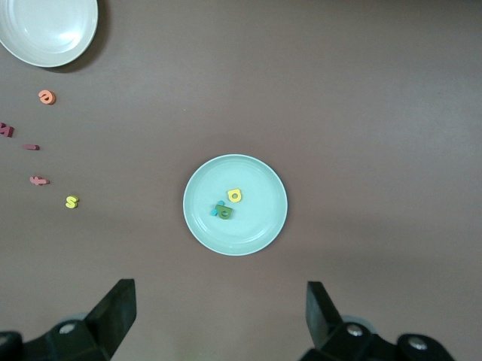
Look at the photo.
Prompt: Checking alignment with the green plate at (256, 221): does the arm go left or right?
Response: Right.

Prompt: how far do the fingers have to go forward to get to the green plate at (256, 221)
Use cm.
Response: 40.9 centimetres.

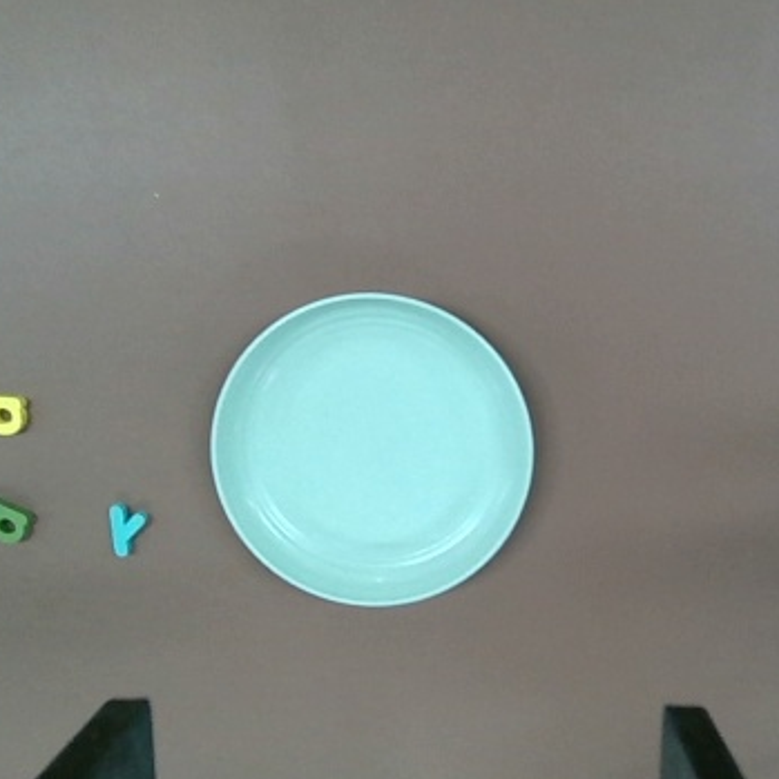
Prompt: Checking alignment with the green plate at (373, 449): does the arm go left or right?
Response: Left.

Prompt: how far do the fingers have to go forward to get to the green plate at (373, 449)
Use cm.
Response: 39.3 centimetres.

